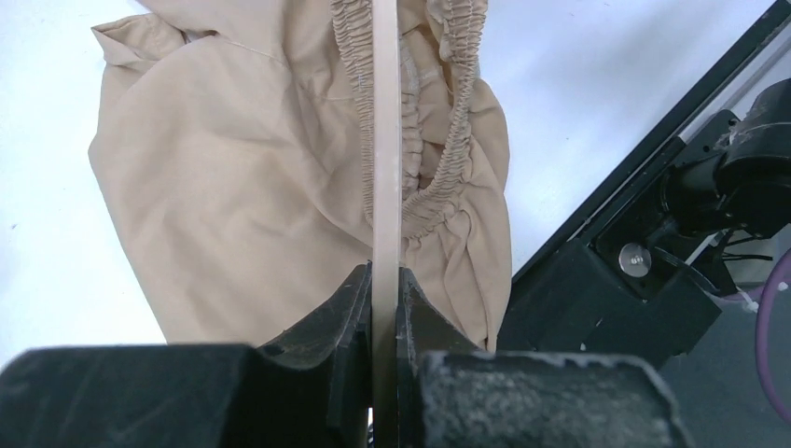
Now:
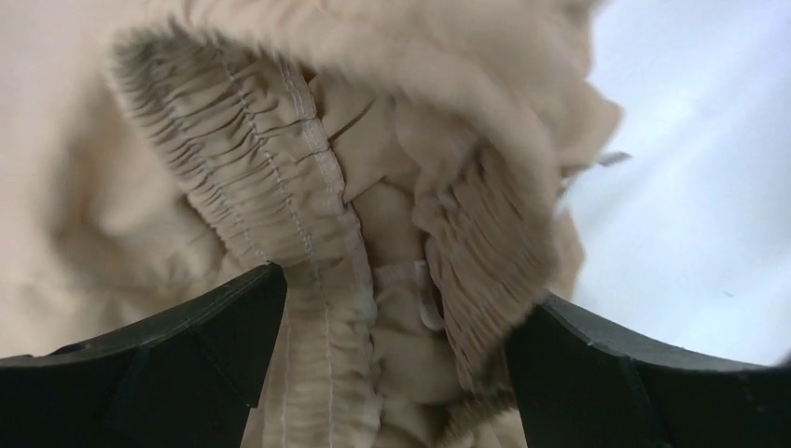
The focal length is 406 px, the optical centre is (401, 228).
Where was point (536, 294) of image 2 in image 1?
on the gripper
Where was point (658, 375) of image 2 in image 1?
on the gripper
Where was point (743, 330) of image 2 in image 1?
[576, 155]
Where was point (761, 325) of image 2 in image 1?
[586, 153]
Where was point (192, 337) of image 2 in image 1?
on the gripper
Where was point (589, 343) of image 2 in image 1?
on the gripper
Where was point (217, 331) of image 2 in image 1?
on the gripper
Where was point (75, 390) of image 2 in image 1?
on the gripper
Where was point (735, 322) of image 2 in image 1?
[570, 151]
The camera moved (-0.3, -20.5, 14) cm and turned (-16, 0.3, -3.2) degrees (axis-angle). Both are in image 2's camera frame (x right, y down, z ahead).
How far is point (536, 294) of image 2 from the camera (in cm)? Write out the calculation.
Match in image 1: it moves with the camera, so can't triangulate
Depth by eye ≈ 10.6 cm
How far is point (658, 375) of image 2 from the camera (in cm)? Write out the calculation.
Match in image 1: it moves with the camera, so can't triangulate
Depth by eye ≈ 5.4 cm
